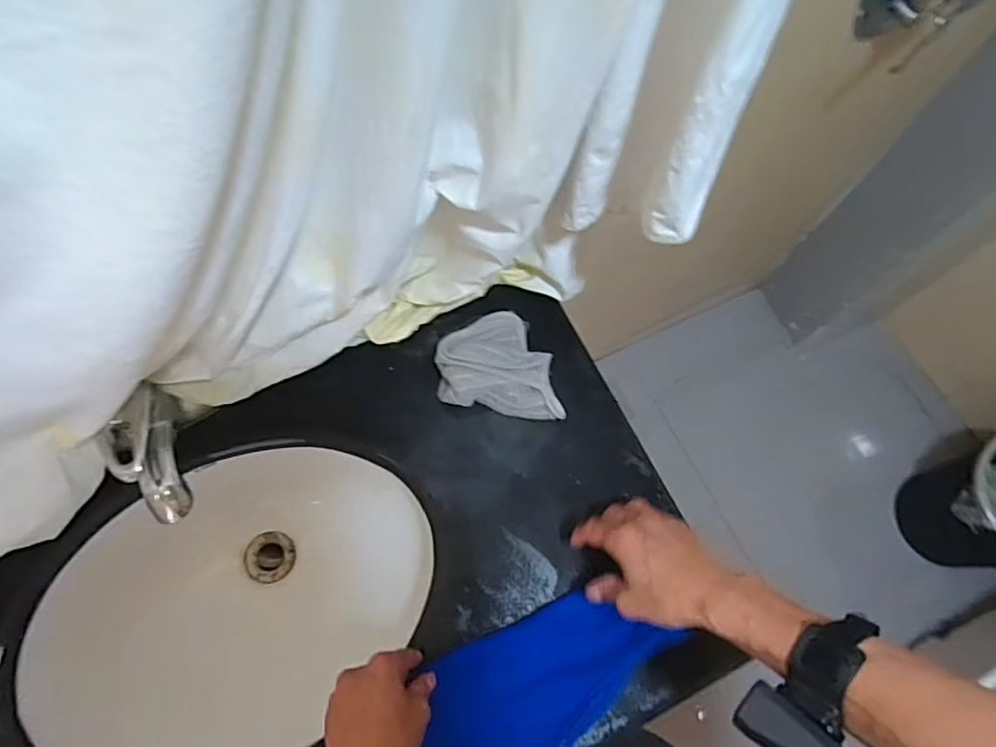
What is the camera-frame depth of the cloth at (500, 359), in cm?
63.7
